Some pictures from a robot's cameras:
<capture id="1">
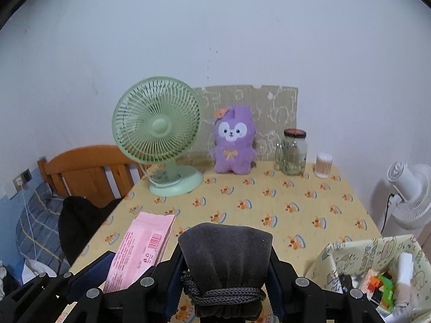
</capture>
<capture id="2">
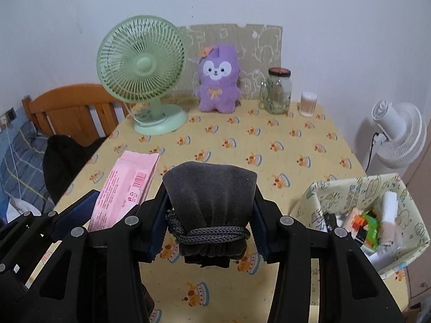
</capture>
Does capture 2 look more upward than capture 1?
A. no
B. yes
A

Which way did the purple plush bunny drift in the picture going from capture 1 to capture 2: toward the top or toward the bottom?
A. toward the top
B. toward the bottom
A

